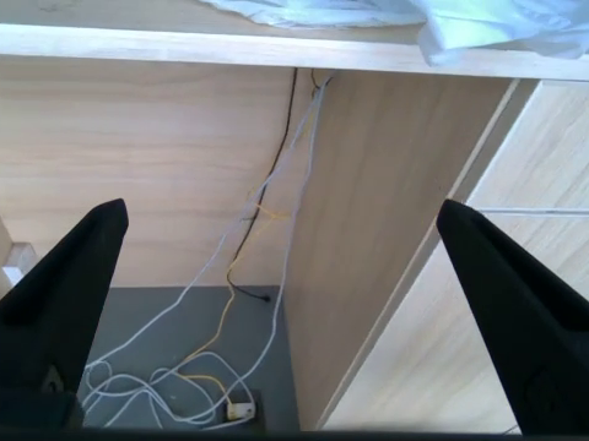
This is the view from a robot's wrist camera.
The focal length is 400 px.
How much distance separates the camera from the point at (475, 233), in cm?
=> Approximately 11.6 cm.
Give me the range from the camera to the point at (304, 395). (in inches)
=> I'd estimate 38.1 in.
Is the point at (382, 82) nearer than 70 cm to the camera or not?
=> Yes.
